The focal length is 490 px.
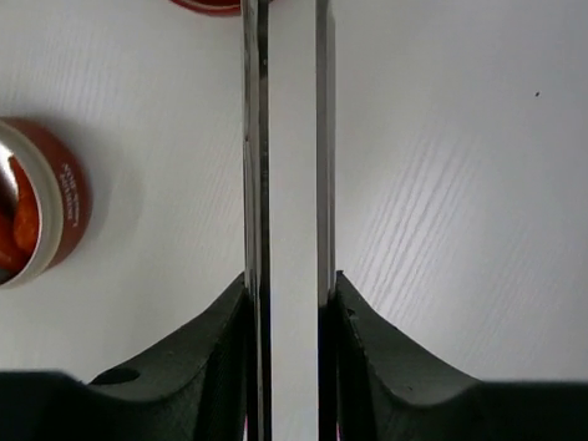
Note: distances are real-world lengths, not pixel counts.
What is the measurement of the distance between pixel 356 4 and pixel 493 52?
8.8cm

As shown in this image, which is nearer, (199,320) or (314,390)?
(199,320)

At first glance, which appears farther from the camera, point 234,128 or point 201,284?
point 201,284

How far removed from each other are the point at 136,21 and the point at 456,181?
23.3 centimetres

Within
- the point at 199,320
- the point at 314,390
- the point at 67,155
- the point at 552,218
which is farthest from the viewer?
the point at 314,390

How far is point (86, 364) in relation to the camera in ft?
1.257

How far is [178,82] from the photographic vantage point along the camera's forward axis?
0.323m

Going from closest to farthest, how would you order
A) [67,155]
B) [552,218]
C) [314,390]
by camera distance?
1. [552,218]
2. [67,155]
3. [314,390]

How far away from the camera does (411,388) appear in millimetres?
69

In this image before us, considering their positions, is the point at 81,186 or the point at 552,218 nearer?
the point at 552,218

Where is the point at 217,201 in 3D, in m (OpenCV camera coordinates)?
(-0.053, -0.013, 0.337)

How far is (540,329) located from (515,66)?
0.568ft

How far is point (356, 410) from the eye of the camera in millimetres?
81

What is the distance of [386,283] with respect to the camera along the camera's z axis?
13.12 inches

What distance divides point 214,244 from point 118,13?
0.166 metres

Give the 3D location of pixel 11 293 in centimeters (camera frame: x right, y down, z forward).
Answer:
(-21.8, 5.6, 37.8)

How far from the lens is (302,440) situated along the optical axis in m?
0.371

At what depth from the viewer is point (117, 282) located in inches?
14.27

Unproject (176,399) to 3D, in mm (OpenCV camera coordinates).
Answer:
(-14, 21, 59)

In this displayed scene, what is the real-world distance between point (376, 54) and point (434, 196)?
0.319ft

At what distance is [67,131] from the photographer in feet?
1.121

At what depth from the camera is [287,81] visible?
31.2 centimetres

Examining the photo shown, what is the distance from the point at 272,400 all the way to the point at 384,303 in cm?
11.4
